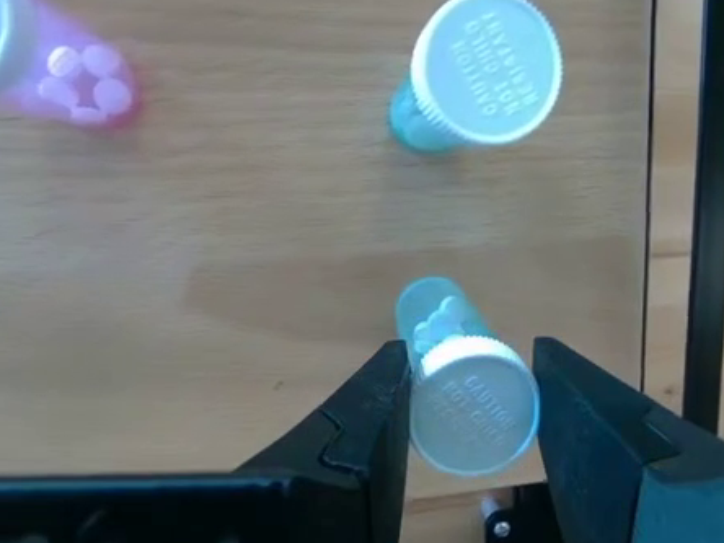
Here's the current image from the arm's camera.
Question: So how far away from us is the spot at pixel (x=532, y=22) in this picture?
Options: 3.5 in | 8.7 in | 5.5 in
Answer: 3.5 in

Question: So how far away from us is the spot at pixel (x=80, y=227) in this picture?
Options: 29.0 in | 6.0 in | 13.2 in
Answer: 6.0 in

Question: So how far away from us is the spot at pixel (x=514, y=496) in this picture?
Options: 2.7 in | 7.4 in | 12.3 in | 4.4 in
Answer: 12.3 in

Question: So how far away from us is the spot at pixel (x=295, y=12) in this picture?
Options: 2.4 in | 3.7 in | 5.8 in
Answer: 5.8 in

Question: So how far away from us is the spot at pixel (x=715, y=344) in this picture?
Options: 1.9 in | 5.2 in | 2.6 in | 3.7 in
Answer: 5.2 in

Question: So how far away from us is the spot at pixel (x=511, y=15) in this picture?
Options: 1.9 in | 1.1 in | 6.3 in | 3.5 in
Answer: 3.5 in

